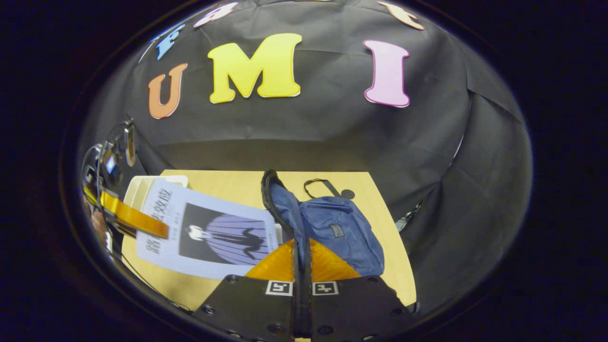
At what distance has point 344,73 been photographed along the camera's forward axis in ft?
1.23

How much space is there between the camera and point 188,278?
0.914ft

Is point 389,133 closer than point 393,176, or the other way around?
point 389,133

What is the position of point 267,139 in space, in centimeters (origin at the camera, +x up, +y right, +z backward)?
(20.5, -13.1, -57.9)

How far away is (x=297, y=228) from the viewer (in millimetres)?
146

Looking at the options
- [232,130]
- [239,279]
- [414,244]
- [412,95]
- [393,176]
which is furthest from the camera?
[414,244]

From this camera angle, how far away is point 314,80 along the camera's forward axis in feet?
1.33

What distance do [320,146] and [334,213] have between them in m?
0.31

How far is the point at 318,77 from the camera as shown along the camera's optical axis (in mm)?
399

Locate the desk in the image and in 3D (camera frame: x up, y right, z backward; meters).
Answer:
[228, 183], at (0.015, -0.327, -0.653)

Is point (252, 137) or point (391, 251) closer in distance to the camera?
point (391, 251)

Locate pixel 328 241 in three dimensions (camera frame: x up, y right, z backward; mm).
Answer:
(-160, 70, -375)

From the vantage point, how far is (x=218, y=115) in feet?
1.68

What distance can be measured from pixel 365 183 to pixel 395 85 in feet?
1.60

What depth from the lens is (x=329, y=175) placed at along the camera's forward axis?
27.39 inches

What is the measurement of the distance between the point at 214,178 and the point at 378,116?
778 millimetres

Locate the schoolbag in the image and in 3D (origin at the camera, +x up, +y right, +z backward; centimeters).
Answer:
[333,227], at (-12.8, 8.7, -40.5)

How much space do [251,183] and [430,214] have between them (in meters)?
1.09

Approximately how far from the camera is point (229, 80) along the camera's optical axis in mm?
410
